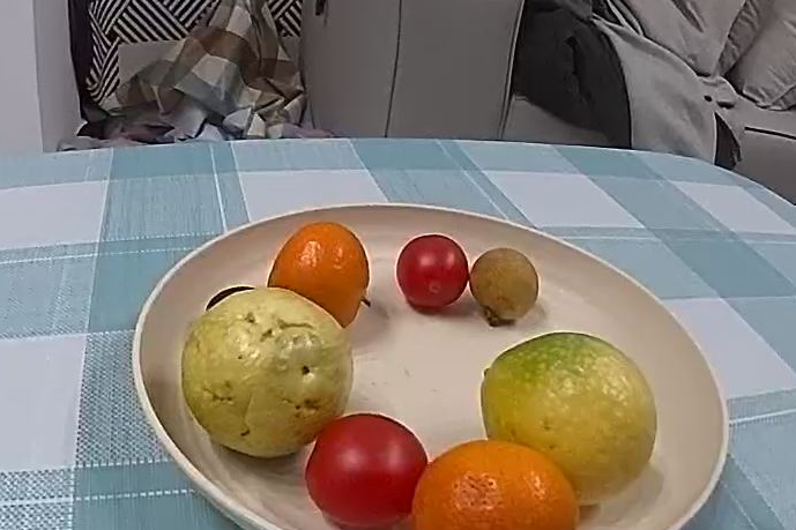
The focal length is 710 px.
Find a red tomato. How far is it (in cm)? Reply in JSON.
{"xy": [362, 464], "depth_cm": 17.9}
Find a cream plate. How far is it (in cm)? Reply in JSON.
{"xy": [419, 365], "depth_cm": 25.7}
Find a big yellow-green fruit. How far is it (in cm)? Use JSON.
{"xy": [567, 396], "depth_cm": 18.0}
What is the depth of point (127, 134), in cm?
142.9
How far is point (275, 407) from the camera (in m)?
0.184
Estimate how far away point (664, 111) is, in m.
0.967
